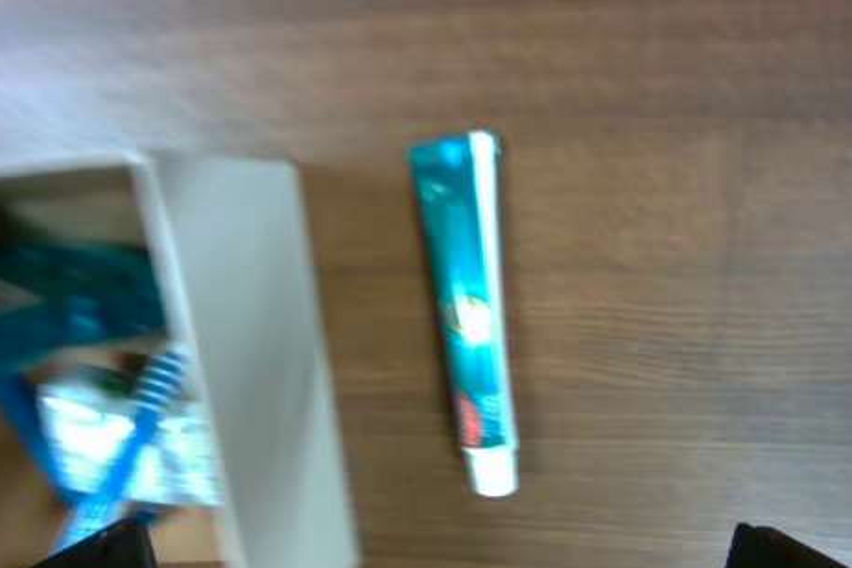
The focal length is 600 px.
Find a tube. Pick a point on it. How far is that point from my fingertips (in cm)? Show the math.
Where the fingertips would meet: pixel (454, 549), depth ≈ 9.5 cm
Tube: pixel (454, 163), depth ≈ 23.3 cm
Ahead = object depth - fingertip depth = 23.3 - 9.5 = 13.8 cm
Right of the fingertips ≈ 0.0 cm
Down from the fingertips ≈ -10.0 cm
Distance = √(ahead² + right² + down²) = √(13.8² + 0.0² + (-10.0)²) = 17.0 cm
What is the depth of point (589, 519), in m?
0.271
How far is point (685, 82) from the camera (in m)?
0.226
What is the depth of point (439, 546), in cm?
28.1
